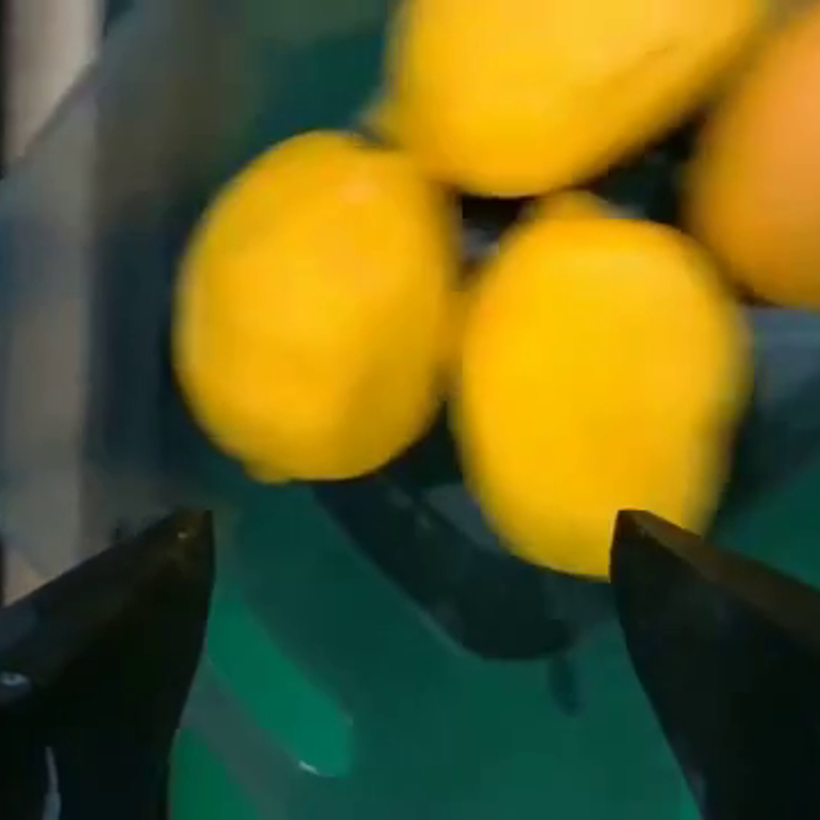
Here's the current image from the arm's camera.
Operator: Using pixel coordinates with the origin at the top-left corner, does the yellow round fruit at x=320, y=272 have a smaller x value than the topmost yellow-orange fruit at x=536, y=83?
Robot: yes
Operator: If the topmost yellow-orange fruit at x=536, y=83 were nudged toward the picture's centre line, which way would it travel, right or left?
Robot: left
